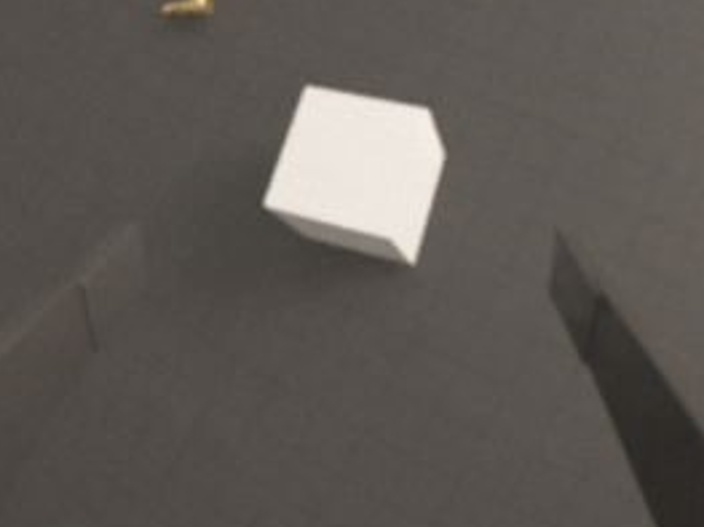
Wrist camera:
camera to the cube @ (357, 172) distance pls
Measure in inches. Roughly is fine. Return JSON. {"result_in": 10}
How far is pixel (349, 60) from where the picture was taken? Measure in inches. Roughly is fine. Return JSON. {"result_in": 13}
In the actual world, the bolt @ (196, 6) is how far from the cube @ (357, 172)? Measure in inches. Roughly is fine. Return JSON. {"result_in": 6}
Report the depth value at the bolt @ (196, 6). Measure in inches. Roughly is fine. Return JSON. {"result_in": 13}
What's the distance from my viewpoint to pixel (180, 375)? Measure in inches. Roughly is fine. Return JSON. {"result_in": 12}
